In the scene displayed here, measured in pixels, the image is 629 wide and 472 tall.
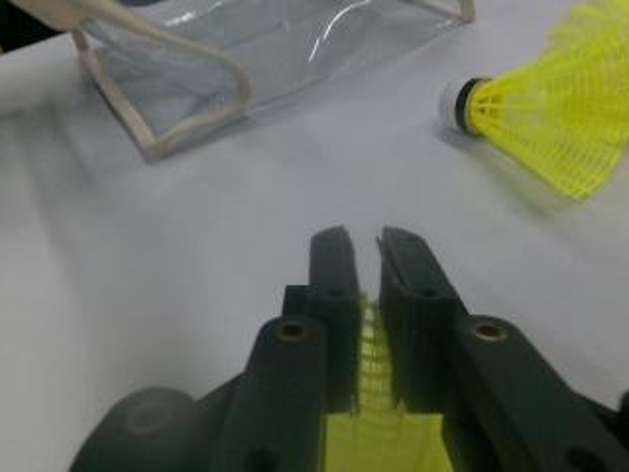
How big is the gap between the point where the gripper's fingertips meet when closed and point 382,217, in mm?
83

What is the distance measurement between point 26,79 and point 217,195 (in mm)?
268

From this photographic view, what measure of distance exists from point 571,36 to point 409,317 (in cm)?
18.3

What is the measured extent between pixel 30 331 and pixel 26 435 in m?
0.047

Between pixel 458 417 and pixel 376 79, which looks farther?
pixel 376 79

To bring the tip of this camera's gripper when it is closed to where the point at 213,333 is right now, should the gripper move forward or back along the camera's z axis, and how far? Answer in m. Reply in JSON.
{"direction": "forward", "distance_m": 0.053}

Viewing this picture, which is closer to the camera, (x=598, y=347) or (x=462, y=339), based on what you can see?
(x=462, y=339)

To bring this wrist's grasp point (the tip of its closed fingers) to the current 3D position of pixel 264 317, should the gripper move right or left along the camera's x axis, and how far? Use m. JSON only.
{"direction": "left", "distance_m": 0.031}

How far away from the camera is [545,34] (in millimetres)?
273

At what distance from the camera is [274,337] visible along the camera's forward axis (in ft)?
0.226

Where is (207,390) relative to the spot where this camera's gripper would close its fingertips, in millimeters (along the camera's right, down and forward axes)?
(-49, 47, 36)

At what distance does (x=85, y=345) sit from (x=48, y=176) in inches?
5.35

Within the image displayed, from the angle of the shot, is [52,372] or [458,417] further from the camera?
[52,372]

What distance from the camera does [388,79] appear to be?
0.268 metres

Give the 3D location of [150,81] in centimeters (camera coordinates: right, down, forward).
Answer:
(-12.0, -11.3, 31.5)

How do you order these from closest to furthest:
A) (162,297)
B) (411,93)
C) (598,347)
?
(598,347)
(162,297)
(411,93)

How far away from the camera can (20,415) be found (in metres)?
0.157

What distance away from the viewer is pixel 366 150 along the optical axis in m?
0.224

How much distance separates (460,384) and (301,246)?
126 mm

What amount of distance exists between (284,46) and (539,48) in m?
0.177

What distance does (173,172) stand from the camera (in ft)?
0.786

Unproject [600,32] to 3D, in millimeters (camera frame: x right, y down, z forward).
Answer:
(118, -84, 172)

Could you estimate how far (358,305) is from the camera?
8.0cm

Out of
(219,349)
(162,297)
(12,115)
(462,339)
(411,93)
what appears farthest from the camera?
(12,115)

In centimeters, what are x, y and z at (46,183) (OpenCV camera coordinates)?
(-15.8, -3.1, 25.4)

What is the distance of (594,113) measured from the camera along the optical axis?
18.7cm

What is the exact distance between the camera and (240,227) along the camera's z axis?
20.2 cm
